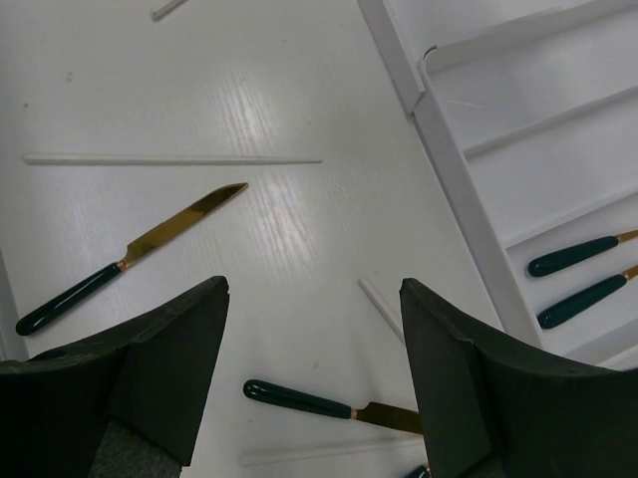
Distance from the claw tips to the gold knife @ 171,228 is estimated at 0.195 m.
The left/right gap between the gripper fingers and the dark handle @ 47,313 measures 0.197 m left.
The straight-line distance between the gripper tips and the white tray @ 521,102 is 0.296 m.
